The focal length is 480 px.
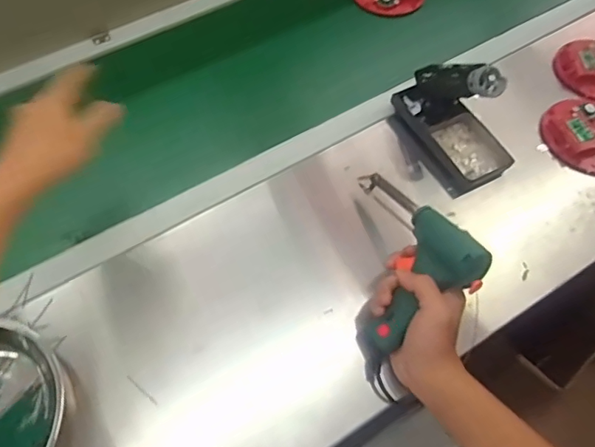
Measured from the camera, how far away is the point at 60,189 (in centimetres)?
96.6

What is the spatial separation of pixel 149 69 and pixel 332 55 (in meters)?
0.38

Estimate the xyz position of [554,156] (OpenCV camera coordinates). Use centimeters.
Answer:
(33.7, -9.2, 68.1)

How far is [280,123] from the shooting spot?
1.02m

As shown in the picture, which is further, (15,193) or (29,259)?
(29,259)

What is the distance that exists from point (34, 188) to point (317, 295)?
0.43 meters

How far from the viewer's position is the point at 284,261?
72.4 centimetres

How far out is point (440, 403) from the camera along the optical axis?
1.635ft

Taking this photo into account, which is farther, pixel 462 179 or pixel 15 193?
pixel 462 179

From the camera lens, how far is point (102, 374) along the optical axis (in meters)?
0.68

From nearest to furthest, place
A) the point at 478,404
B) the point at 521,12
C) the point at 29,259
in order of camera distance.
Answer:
the point at 478,404 < the point at 29,259 < the point at 521,12

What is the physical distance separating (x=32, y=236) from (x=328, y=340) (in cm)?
63.5

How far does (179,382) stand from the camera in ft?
2.32

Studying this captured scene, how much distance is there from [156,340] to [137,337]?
28 mm

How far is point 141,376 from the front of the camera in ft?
2.29

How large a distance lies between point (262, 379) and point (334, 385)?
8.03 inches

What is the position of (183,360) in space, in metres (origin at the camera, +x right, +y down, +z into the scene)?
(-0.171, 0.199, 0.715)

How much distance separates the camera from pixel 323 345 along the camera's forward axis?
0.71 m

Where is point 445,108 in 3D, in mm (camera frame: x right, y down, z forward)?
(196, -156, 668)

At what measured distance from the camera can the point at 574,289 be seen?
958mm

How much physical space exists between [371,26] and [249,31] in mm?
236

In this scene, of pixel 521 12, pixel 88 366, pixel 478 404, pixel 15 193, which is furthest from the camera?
pixel 521 12
